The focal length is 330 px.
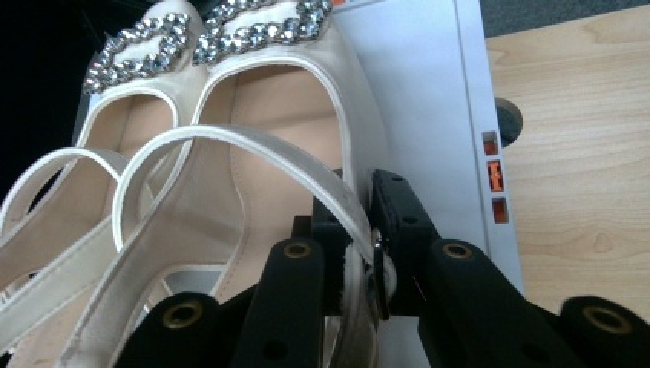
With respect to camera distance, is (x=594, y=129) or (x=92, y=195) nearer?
(x=92, y=195)

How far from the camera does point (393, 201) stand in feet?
0.273

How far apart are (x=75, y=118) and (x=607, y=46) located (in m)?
1.457

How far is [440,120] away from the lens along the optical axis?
137 mm

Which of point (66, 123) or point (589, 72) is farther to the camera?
point (66, 123)

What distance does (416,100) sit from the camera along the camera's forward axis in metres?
0.143

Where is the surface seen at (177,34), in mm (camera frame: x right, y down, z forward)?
(-67, -68, 150)

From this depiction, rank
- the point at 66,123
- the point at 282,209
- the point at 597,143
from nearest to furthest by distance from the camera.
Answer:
the point at 282,209, the point at 597,143, the point at 66,123

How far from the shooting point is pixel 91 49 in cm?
119.4

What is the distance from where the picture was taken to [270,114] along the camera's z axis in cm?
16.3

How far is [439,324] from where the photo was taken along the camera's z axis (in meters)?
0.067

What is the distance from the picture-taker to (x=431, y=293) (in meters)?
0.069

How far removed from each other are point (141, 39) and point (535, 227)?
29.8 cm

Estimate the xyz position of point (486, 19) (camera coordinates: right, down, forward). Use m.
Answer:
(0.462, -0.468, 0.942)

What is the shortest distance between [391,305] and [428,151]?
0.249 ft

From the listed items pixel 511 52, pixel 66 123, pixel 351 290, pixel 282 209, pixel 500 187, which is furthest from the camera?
pixel 66 123

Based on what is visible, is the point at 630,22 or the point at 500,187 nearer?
the point at 500,187

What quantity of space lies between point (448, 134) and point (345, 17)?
7.9 cm

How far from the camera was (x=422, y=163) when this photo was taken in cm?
13.6

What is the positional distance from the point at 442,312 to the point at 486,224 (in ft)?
0.231

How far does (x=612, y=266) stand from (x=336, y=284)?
0.874 ft

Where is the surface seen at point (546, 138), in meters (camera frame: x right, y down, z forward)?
(0.186, -0.038, 0.277)

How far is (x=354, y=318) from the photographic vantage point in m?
0.076
